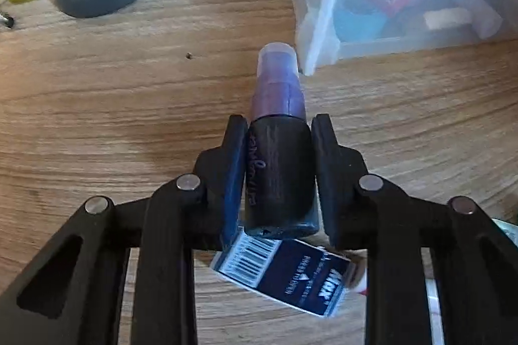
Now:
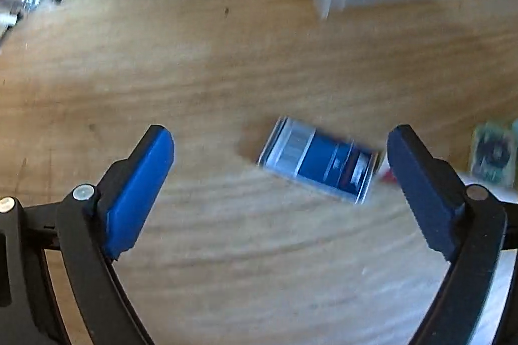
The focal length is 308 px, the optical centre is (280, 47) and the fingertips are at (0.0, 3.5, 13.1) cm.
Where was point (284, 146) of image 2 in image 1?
[243, 252]
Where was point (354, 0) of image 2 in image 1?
[349, 51]
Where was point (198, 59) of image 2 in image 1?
[150, 122]
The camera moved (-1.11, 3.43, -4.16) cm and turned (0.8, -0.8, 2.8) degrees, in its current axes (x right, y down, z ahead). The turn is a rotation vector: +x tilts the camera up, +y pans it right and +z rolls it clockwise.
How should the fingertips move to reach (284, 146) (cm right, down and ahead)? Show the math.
Match in image 1: (243, 252)
Lens distortion: too large to triangulate
Depth by eye ≈ 13.9 cm
Right of the camera ≈ 0.2 cm
Down from the camera ≈ 4.7 cm
Offset = (right, down, depth) - fingertips = (0.2, 4.7, 13.9) - (0.0, 3.5, 13.1) = (0.2, 1.2, 0.8) cm
Between the fingers? maybe
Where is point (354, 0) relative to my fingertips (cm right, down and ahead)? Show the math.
Match in image 1: (349, 51)
Lens distortion: small
With the camera's turn undone = (349, 51) rotated by (-0.8, 0.8, -2.8) degrees = (354, 52)
Disparity in y = 52 - 0 = 52 px
Pixels from centre = 52 - 47 = 5 px
Depth = (focal length · move down - pixels from centre · move ahead) / disparity = (308 · 3.43 - 5 · (-4.16)) / 52 = (1056.44 - (-20.8)) / 52 = 1077.24 / 52 = 20.7 cm
Right of the camera ≈ 5.2 cm
Down from the camera ≈ -3.2 cm
Offset = (right, down, depth) - fingertips = (5.2, -3.2, 20.7) - (0.0, 3.5, 13.1) = (5.2, -6.7, 7.6) cm
Between the fingers? no
